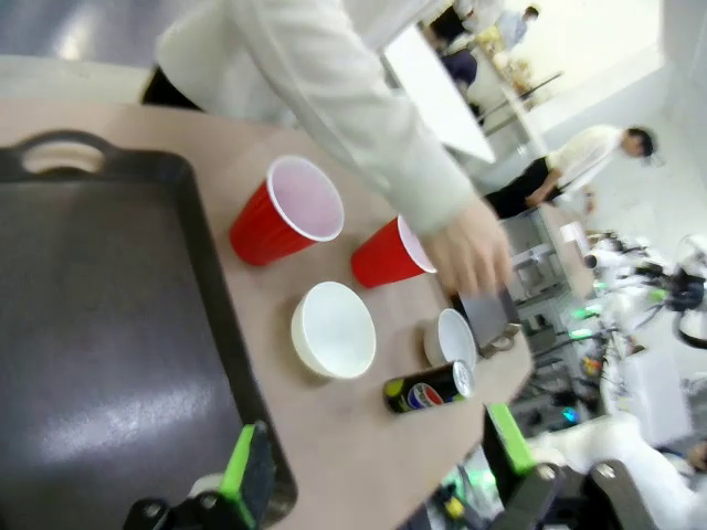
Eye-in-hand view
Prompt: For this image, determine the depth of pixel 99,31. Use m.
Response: roughly 1.283 m

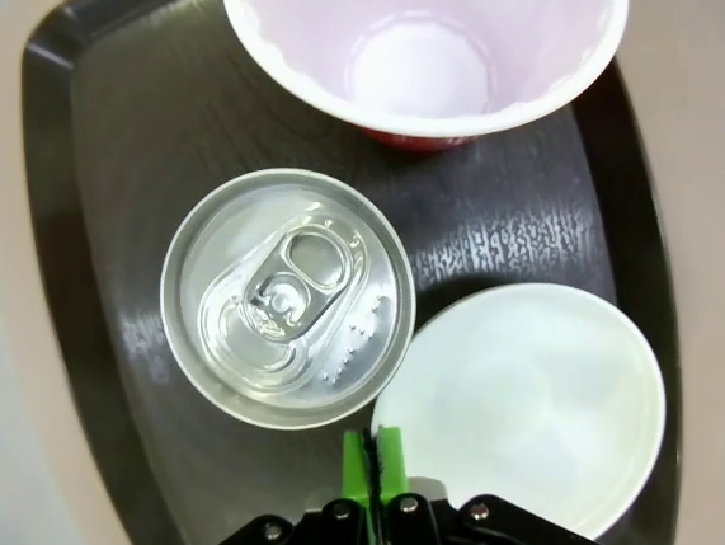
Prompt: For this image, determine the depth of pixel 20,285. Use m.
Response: roughly 0.202 m

